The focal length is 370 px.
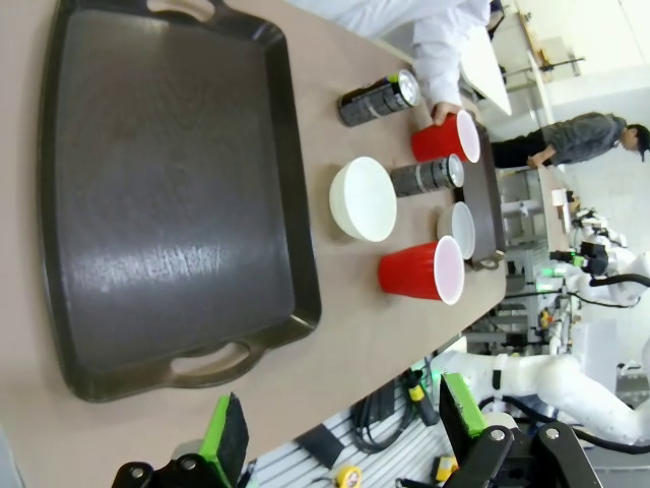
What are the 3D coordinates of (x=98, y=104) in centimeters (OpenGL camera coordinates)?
(-20.3, 13.7, -28.1)

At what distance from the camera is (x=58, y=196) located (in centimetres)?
25.5

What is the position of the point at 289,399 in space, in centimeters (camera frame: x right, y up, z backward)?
(-3.7, -19.9, -47.3)

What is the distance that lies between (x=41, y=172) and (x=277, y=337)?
1.034 ft

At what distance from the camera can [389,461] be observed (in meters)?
1.09

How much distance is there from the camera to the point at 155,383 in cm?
30.6

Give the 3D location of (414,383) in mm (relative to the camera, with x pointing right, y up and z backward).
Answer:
(337, -454, -1186)

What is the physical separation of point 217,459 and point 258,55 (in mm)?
483

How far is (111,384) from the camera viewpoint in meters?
0.28

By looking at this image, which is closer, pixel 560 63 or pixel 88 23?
pixel 88 23

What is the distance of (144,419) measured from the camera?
12.08 inches

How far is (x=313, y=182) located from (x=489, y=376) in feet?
3.86

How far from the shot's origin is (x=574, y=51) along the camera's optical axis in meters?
3.52

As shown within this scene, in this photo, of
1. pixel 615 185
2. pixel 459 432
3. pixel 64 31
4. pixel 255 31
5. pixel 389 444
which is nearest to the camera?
pixel 459 432

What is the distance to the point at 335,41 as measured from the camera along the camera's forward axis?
59.1 centimetres

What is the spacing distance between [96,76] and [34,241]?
16.3cm

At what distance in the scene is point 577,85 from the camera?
3.64 m

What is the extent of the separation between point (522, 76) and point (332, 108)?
4.93m

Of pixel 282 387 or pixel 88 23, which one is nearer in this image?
pixel 88 23

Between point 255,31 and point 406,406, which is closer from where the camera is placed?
point 255,31

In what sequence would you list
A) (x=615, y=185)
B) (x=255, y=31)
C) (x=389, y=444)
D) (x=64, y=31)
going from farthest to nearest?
(x=615, y=185) > (x=389, y=444) > (x=255, y=31) > (x=64, y=31)

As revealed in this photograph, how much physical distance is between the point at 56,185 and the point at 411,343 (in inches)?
28.06

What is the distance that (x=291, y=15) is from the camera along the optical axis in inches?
19.61
